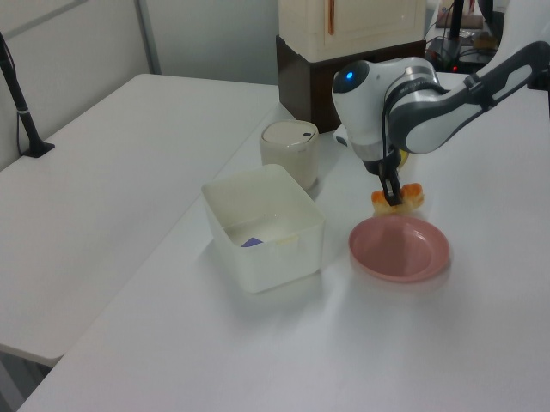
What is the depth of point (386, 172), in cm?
102.4
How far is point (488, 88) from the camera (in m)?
0.789
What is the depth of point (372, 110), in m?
0.897
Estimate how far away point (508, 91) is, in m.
0.799
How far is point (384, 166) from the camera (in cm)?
101.1
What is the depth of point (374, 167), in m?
1.020
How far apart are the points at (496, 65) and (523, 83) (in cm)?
5.7
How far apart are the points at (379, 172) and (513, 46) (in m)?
0.341
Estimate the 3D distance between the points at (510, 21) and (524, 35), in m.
0.038
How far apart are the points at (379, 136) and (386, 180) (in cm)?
12.9
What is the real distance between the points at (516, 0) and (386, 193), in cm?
40.9
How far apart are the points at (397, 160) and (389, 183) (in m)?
0.052
